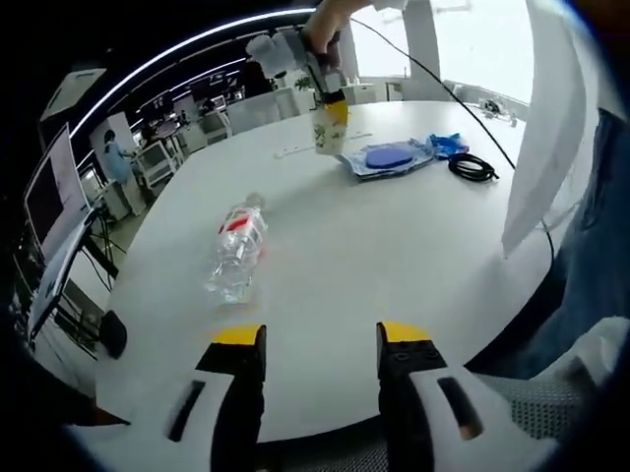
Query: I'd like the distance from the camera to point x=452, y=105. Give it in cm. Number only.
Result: 97.4
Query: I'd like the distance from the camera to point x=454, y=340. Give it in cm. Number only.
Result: 14.5
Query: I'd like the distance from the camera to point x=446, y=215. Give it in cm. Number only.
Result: 26.5
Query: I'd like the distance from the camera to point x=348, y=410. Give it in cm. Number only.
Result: 12.2
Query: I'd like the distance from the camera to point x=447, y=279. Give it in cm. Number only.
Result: 19.3
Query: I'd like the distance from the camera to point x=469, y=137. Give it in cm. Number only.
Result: 50.2
